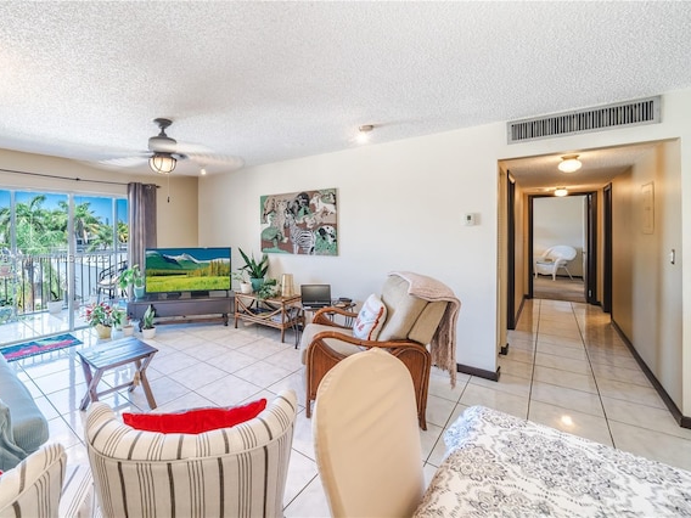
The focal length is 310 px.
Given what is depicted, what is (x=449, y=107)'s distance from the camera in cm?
257

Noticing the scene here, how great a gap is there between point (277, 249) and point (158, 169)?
208 cm

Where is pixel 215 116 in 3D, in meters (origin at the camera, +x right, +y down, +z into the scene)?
(-1.13, -1.25, 2.72)

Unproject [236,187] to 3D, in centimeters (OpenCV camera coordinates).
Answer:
(-180, -117, 513)

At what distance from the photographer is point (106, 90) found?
2.20m

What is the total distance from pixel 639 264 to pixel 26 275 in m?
7.49

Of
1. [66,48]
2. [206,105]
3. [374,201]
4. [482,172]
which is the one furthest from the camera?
[374,201]

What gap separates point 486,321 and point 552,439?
205 cm

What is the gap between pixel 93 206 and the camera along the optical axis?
464 centimetres

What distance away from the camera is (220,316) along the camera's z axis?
4.98 metres

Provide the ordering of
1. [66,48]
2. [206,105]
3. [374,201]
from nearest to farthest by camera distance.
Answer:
[66,48], [206,105], [374,201]

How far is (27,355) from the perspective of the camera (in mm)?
3474

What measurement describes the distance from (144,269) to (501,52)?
5143mm

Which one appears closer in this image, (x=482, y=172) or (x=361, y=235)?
(x=482, y=172)

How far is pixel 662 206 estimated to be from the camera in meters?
2.67

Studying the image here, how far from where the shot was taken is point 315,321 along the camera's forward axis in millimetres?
3044

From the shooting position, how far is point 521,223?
5347mm

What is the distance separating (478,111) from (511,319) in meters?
3.04

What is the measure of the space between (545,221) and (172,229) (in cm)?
959

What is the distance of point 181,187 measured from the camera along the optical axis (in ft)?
18.3

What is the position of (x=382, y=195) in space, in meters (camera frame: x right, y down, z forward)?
(0.42, -0.74, 3.61)

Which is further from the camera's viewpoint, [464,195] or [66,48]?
[464,195]

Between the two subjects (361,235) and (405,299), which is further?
(361,235)
